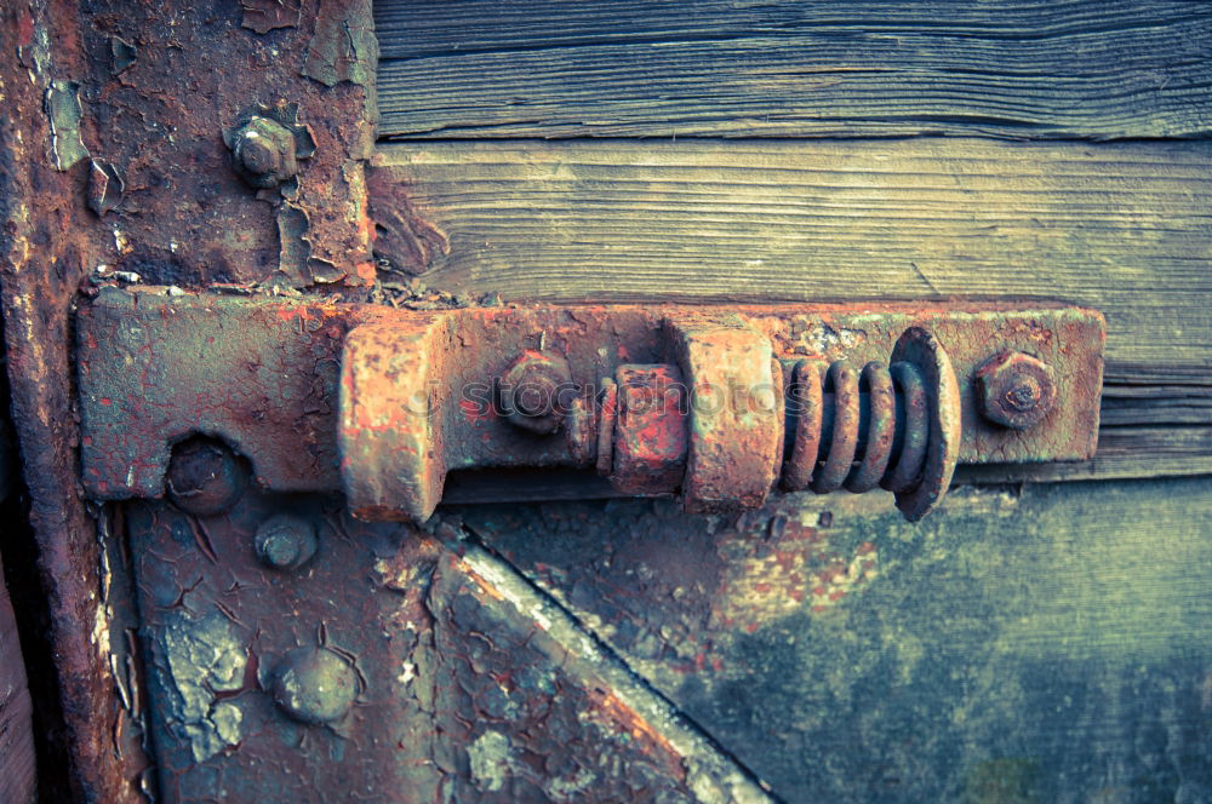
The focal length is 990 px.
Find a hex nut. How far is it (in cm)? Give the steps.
Pixel: (1015, 390)
Endpoints: (976, 380), (1055, 398)
Apparent size = sqrt((1055 - 976)^2 + (398 - 380)^2) = 81 px
Real size ≈ 2.5 cm
Distance = focal length * real size / apparent size = 990 * 2.5 / 81 = 30.6 cm
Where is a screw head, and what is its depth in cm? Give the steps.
Pixel: (314, 685)
Endpoints: (273, 681), (356, 689)
Apparent size = sqrt((356 - 273)^2 + (689 - 681)^2) = 83 px
Real size ≈ 2.7 cm
Distance = focal length * real size / apparent size = 990 * 2.7 / 83 = 32.2 cm
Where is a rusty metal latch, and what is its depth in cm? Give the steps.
Pixel: (579, 397)
Endpoints: (85, 390), (1096, 397)
Apparent size = sqrt((1096 - 85)^2 + (397 - 390)^2) = 1011 px
Real size ≈ 29.4 cm
Distance = focal length * real size / apparent size = 990 * 29.4 / 1011 = 28.8 cm
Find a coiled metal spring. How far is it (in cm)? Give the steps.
Pixel: (875, 425)
Endpoints: (788, 437), (958, 413)
Apparent size = sqrt((958 - 788)^2 + (437 - 413)^2) = 172 px
Real size ≈ 4.6 cm
Distance = focal length * real size / apparent size = 990 * 4.6 / 172 = 26.5 cm
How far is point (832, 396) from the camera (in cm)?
27.0
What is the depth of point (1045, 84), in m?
0.32
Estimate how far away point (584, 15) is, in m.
0.31
